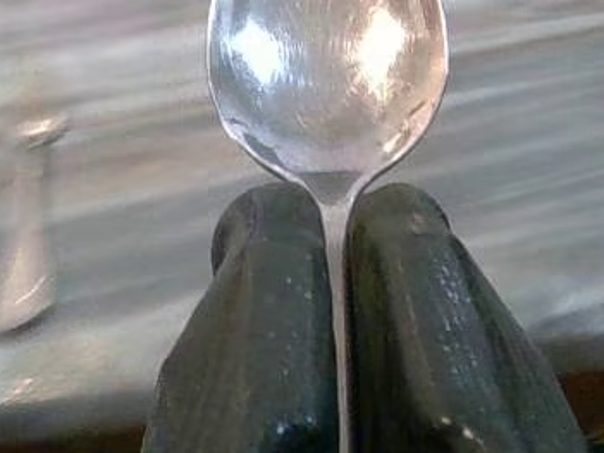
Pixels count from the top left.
What's the depth to the spoon near (329, 21)? In centimeters, please.
It's 11.6 centimeters away.
Work out how much farther the surface at (480, 14) lies from the camera than the surface at (536, 393) does. In centimeters, please.
The gap is 36.9 centimeters.
From this vantage point, how far off is the surface at (171, 221)? In centimeters, please.
I'd estimate 26.4 centimeters.
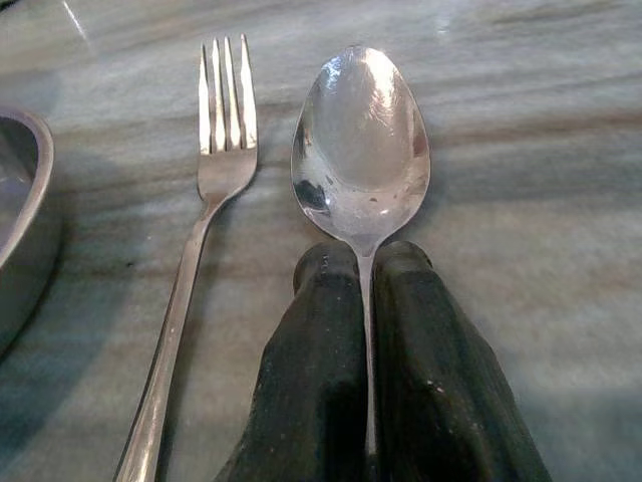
What's the depth to the spoon near (361, 136)? In centimeters, please.
It's 12.1 centimeters away.
From this vantage point, how far off is the fork near (206, 201)? In centimeters, please.
I'd estimate 13.3 centimeters.
